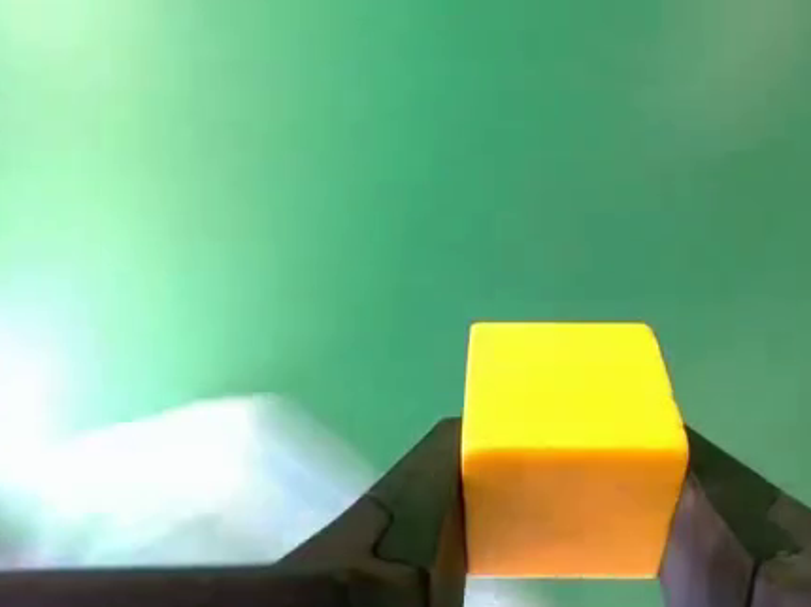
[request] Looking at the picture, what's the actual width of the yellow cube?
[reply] ~3.0 cm
